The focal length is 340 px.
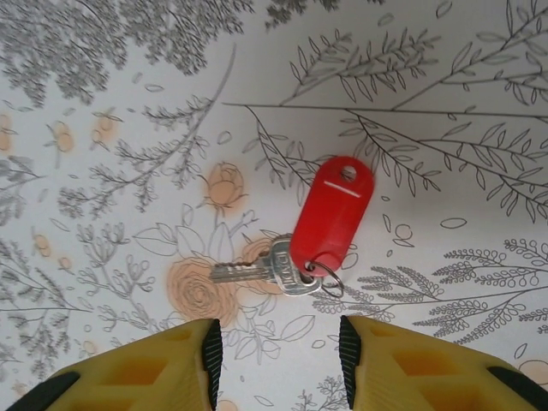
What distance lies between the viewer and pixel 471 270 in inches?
4.58

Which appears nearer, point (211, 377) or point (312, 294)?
point (211, 377)

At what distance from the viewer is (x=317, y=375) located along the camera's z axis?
0.149 metres

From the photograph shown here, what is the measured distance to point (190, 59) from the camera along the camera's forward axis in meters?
0.134

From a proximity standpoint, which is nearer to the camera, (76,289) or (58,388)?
(58,388)

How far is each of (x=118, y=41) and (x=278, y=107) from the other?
0.079 m

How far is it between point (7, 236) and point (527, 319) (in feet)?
0.878

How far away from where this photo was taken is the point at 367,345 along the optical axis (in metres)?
0.072

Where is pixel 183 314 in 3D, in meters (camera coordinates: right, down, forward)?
(-0.047, 0.055, 0.168)

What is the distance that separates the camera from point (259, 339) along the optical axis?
0.155m

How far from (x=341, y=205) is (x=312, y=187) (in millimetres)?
13

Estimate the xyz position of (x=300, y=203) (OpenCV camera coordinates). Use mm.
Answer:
(9, -1, 132)

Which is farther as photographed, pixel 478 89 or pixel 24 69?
pixel 24 69

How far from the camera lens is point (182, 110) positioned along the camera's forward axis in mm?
141

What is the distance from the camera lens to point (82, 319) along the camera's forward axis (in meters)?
0.197

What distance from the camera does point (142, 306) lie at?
0.176 meters

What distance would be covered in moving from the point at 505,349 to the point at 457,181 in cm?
6.4

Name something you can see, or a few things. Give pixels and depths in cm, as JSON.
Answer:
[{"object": "red tag", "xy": [332, 214], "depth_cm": 12.4}, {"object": "silver key", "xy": [265, 270], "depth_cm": 14.4}]
